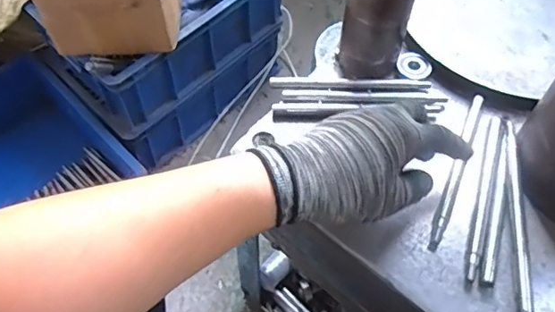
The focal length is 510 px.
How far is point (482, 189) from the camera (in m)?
0.447
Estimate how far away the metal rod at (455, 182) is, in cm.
47.0
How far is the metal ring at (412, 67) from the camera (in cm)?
53.9
